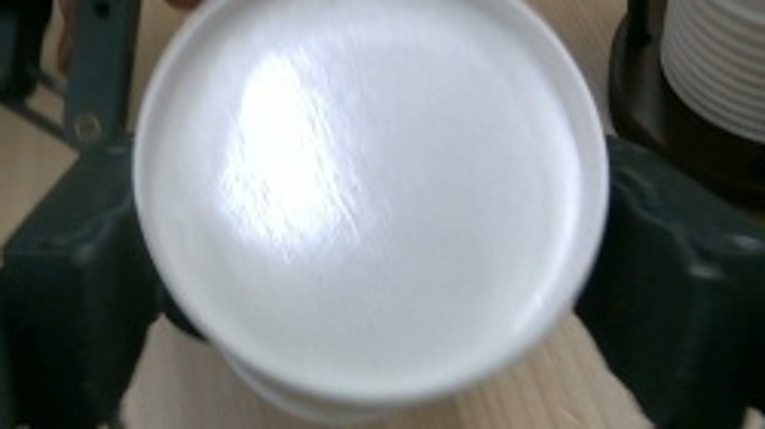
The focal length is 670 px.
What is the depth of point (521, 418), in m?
0.191
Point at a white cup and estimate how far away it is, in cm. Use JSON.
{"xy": [371, 163], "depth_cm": 8.1}
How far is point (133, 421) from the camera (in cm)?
22.5
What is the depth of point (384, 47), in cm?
8.5
